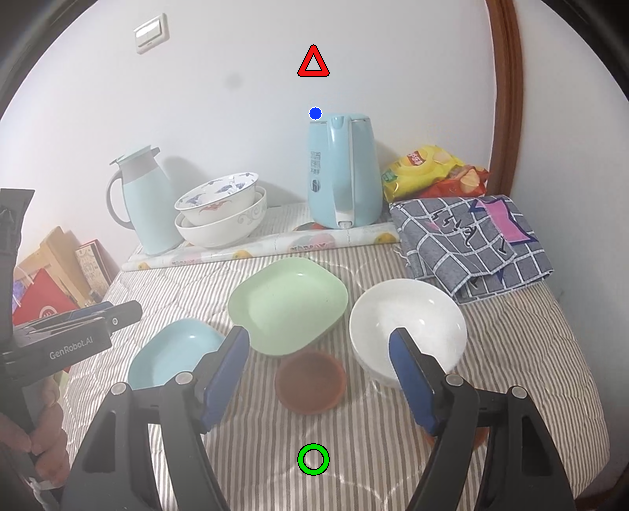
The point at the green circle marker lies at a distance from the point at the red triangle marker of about 24.8 inches.
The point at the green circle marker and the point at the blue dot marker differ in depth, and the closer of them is the point at the green circle marker.
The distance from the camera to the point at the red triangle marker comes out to 13.9 inches.
